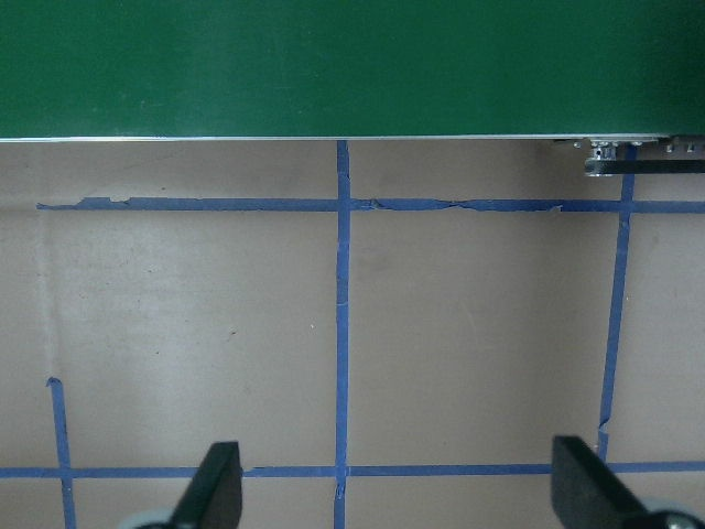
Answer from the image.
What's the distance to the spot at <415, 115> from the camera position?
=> Approx. 34.0 cm
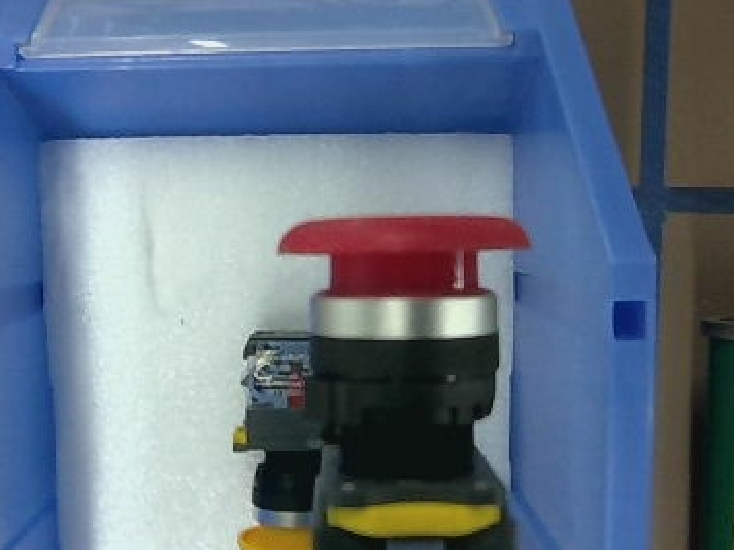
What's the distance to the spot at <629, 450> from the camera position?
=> Approx. 25.1 cm
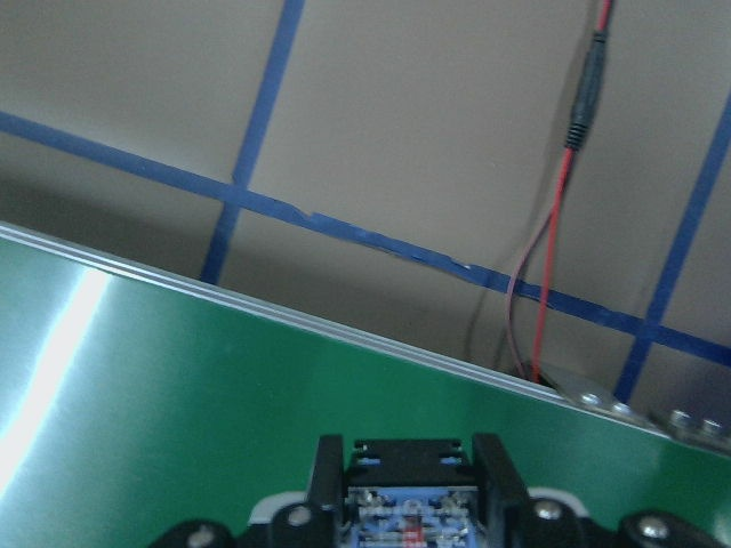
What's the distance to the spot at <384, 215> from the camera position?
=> Approx. 28.6 cm
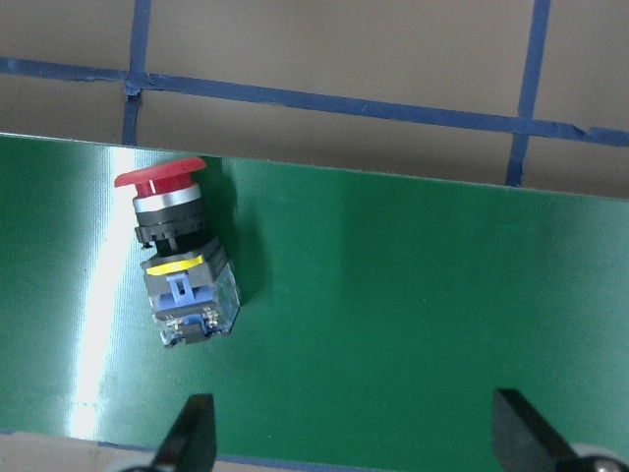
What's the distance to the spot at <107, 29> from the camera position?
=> Approx. 27.7 cm
